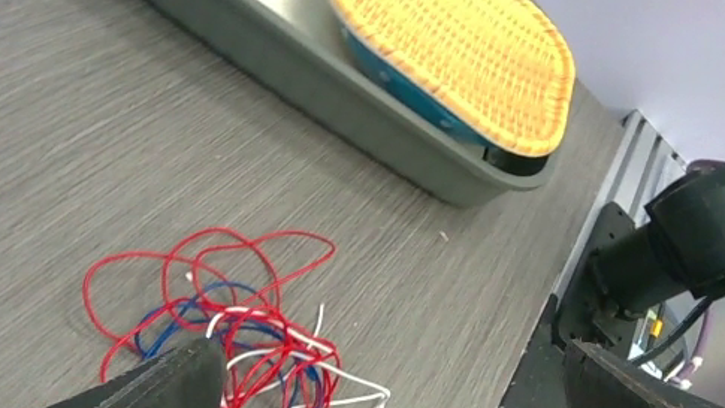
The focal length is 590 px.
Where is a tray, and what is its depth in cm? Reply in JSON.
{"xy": [304, 66], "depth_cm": 35.2}
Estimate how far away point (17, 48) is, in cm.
30.2
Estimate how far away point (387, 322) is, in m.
0.361
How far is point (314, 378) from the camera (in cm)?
30.9
